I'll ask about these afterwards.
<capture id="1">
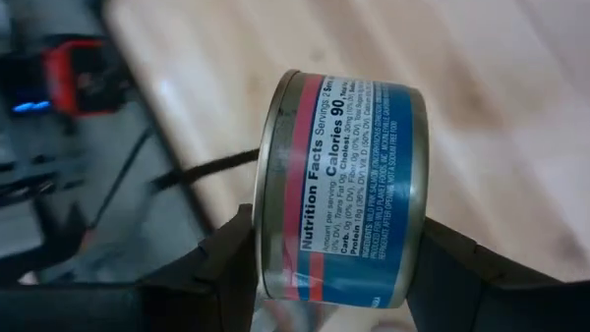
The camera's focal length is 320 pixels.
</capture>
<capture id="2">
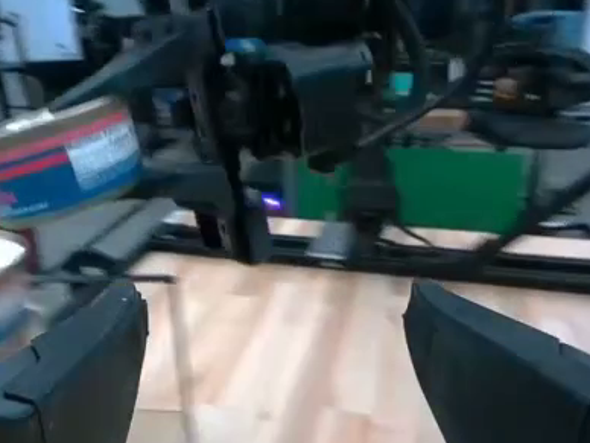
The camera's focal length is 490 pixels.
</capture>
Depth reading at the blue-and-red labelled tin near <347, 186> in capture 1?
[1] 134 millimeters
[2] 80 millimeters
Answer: 2
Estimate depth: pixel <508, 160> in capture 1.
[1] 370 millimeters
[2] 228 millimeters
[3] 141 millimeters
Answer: 2
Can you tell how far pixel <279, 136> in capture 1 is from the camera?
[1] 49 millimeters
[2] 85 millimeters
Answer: 2
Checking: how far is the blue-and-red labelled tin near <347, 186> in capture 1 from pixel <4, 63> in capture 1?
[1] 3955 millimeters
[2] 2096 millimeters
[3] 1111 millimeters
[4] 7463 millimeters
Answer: 1
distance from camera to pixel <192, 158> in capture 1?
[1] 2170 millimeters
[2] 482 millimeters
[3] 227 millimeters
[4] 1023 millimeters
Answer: 2
